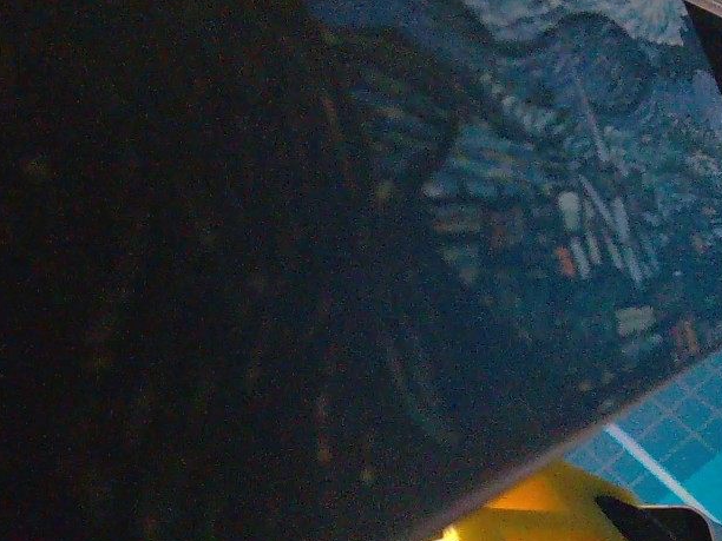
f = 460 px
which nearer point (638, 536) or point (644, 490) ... Point (638, 536)
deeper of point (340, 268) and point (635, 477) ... Point (635, 477)
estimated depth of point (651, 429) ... 59.6cm
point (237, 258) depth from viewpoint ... 4.6cm
